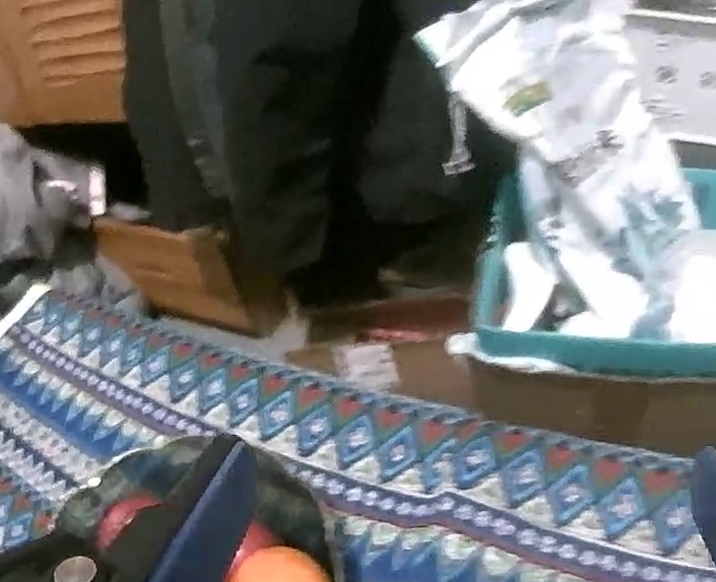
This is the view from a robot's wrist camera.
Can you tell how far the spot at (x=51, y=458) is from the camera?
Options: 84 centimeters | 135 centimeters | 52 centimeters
52 centimeters
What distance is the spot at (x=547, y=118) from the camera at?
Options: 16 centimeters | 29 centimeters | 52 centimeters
52 centimeters
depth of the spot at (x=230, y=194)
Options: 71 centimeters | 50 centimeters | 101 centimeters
71 centimeters
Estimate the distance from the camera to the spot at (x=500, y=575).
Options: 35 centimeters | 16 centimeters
35 centimeters
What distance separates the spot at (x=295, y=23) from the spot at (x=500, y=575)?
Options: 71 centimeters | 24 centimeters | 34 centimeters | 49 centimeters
49 centimeters
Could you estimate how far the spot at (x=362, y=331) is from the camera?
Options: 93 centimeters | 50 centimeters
93 centimeters
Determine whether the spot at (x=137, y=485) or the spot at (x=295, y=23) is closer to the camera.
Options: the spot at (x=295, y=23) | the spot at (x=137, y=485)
the spot at (x=137, y=485)
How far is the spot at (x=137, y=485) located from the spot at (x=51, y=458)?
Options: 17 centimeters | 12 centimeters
12 centimeters
